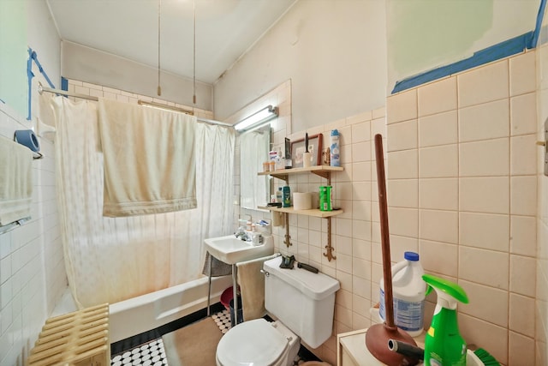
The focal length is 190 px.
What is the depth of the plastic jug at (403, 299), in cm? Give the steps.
Edges: (411, 251), (402, 330)
True size ~ 29.8 cm
Size in the image = sqrt((411 - 402)**2 + (330 - 251)**2) = 80 px
Distance from the camera = focal length * true size / size in the image = 190 * 29.8 / 80 = 70.8 cm
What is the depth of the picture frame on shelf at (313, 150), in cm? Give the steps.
Edges: (312, 134), (312, 166)
True size ~ 22.1 cm
Size in the image = 166 - 134 = 32 px
Distance from the camera = focal length * true size / size in the image = 190 * 22.1 / 32 = 131.2 cm
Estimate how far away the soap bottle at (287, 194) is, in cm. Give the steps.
Edges: (285, 184), (287, 207)
True size ~ 17.3 cm
Size in the image = sqrt((287 - 285)**2 + (207 - 184)**2) = 23 px
Distance from the camera = focal length * true size / size in the image = 190 * 17.3 / 23 = 142.9 cm
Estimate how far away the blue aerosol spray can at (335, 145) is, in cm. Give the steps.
Edges: (334, 129), (335, 166)
True size ~ 22.9 cm
Size in the image = sqrt((335 - 334)**2 + (166 - 129)**2) = 37 px
Distance from the camera = focal length * true size / size in the image = 190 * 22.9 / 37 = 117.6 cm
